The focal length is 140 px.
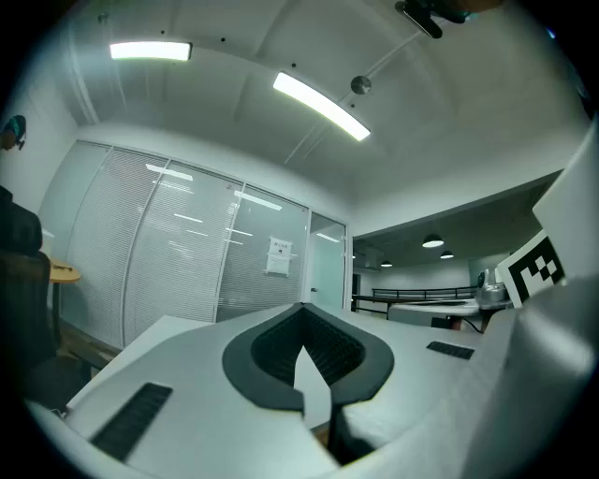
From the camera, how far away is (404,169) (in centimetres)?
215.0

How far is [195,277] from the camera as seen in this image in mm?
1330

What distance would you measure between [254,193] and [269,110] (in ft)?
4.954

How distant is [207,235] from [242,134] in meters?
1.814

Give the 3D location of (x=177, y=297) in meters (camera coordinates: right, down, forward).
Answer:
(-1.350, 0.659, 1.174)

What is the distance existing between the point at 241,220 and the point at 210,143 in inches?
52.37

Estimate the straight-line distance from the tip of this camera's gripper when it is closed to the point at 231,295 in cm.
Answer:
175.4

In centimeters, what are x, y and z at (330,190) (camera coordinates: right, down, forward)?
(61.5, -97.5, 285.8)

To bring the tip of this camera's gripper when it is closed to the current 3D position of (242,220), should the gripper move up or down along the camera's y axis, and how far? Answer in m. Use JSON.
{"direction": "up", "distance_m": 0.269}

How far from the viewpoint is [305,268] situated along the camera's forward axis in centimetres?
213.6

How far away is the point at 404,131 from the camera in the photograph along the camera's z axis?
1886 mm

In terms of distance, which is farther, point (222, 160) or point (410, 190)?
point (410, 190)

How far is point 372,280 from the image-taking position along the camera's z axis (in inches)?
293.92

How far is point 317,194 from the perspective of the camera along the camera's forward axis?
262.7 cm

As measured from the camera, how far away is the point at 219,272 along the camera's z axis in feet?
4.887

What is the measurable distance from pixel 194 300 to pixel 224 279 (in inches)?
16.65

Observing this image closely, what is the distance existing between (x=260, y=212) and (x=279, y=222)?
1.008 feet

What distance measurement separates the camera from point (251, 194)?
6.260ft

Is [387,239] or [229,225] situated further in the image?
[387,239]

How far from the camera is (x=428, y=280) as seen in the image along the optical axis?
4966 mm

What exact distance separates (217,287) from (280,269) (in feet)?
2.743

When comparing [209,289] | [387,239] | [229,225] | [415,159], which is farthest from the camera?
[387,239]

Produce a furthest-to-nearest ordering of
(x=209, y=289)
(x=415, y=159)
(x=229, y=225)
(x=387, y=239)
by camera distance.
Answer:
(x=387, y=239) → (x=415, y=159) → (x=229, y=225) → (x=209, y=289)

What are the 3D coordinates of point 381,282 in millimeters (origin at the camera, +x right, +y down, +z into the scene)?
(4391, 2510, 6988)

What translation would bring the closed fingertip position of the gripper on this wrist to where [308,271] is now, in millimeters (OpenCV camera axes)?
(103, 520, 2147)

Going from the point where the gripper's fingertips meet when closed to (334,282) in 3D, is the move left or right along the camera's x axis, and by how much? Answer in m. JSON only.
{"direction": "right", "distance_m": 0.603}

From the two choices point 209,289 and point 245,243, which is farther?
point 245,243
